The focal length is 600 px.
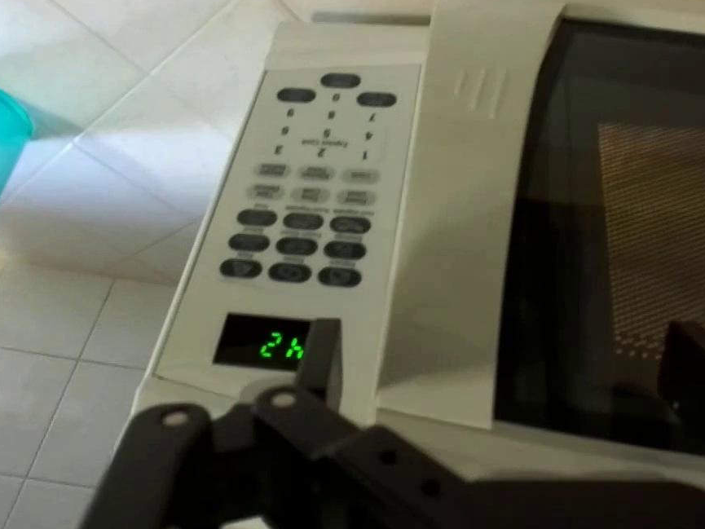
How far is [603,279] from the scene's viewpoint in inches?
7.95

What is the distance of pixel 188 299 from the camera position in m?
0.218

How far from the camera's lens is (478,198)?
0.200m

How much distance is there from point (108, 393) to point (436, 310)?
0.445 meters

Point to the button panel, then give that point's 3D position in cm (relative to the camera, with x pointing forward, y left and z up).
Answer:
(316, 161), at (25.1, 1.5, 4.3)

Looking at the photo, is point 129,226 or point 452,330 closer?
point 452,330

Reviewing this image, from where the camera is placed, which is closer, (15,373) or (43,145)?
(43,145)

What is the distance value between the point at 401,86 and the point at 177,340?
0.490 ft

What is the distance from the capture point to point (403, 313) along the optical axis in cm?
18.6

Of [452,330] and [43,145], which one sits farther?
[43,145]

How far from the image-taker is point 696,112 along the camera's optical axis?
0.806 ft

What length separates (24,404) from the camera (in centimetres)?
53.9

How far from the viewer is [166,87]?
0.390m

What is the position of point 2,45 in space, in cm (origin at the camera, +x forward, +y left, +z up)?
(38.3, 21.3, 13.4)

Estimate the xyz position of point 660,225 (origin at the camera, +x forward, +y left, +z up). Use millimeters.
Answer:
(215, -114, 15)

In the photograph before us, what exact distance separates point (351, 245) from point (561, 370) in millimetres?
87

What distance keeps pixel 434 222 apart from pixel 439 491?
0.406 feet

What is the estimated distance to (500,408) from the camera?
0.174 m
